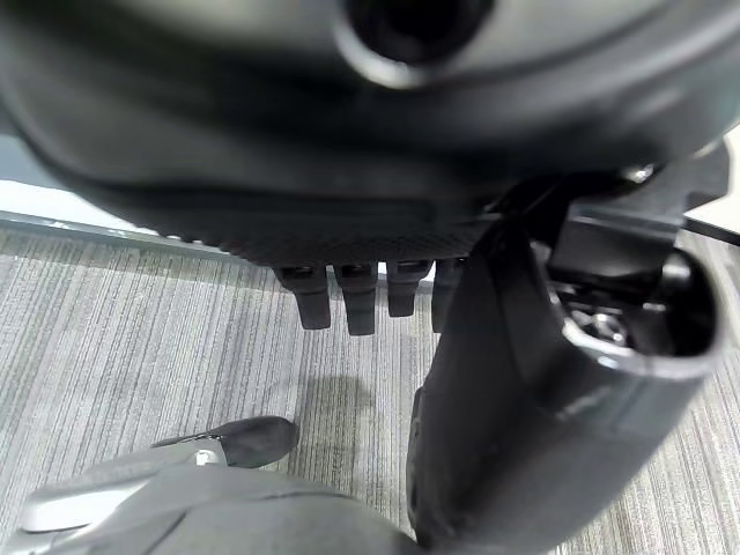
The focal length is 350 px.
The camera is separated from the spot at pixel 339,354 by 21.5 inches.
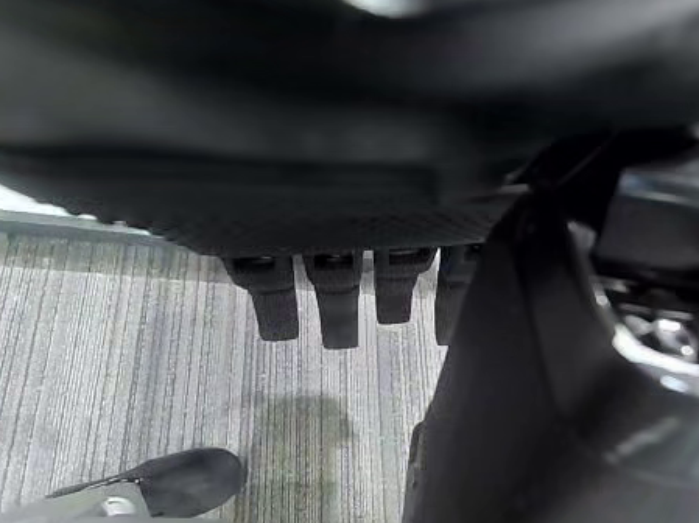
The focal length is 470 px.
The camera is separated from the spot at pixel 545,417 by 2.2 inches.
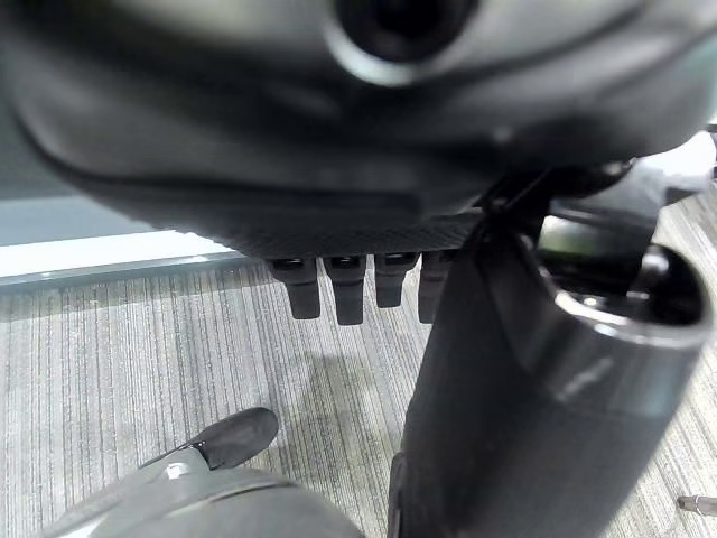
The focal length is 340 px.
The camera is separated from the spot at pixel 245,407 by 18.8 inches.
